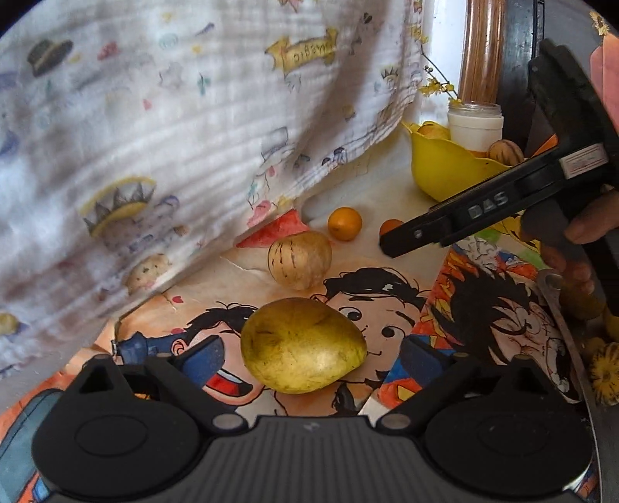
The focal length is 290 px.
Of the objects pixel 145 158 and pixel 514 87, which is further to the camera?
pixel 514 87

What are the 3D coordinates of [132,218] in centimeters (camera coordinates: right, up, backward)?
(-8.0, 2.2, -10.9)

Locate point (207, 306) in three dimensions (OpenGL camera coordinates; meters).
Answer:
(-0.075, -0.027, -0.196)

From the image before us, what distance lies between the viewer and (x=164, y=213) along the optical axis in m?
0.12

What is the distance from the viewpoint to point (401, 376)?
162mm

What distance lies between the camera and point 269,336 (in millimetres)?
126

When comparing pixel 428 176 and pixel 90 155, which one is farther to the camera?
pixel 428 176

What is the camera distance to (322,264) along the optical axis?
0.684 feet

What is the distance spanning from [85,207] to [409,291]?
9.06 inches

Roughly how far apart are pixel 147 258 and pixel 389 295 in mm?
179

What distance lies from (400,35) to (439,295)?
0.969ft

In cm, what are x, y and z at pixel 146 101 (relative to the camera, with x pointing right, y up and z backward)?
(-6.7, 6.7, -8.8)

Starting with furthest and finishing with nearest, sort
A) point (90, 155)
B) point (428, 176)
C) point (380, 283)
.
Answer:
point (428, 176), point (380, 283), point (90, 155)

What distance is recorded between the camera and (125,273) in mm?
119

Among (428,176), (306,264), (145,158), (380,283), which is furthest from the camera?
(428,176)

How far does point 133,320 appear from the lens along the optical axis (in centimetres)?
17.0

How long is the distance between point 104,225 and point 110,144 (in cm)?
3.4

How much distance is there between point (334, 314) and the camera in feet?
0.46

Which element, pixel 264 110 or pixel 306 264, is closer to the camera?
pixel 264 110

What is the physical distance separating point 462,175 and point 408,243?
0.601ft

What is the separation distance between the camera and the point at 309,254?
202 mm

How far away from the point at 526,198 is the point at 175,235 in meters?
0.19

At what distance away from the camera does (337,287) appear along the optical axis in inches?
9.15
